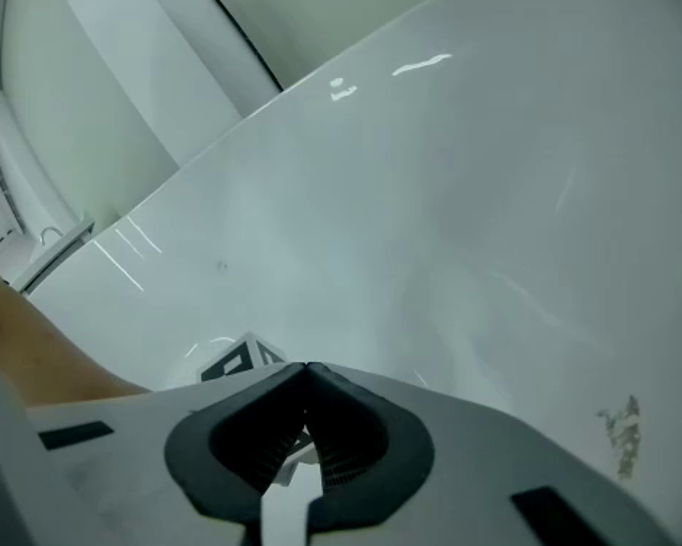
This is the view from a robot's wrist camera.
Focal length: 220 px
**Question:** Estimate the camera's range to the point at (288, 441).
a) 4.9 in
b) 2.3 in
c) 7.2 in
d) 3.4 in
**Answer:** d

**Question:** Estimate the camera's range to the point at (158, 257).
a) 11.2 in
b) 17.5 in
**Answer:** b

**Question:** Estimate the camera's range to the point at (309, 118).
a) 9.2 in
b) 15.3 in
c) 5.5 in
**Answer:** a

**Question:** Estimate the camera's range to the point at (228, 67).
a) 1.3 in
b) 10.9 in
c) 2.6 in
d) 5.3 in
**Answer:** b

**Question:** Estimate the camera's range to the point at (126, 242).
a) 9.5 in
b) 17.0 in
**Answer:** b

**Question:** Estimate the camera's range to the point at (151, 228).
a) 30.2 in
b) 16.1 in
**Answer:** b

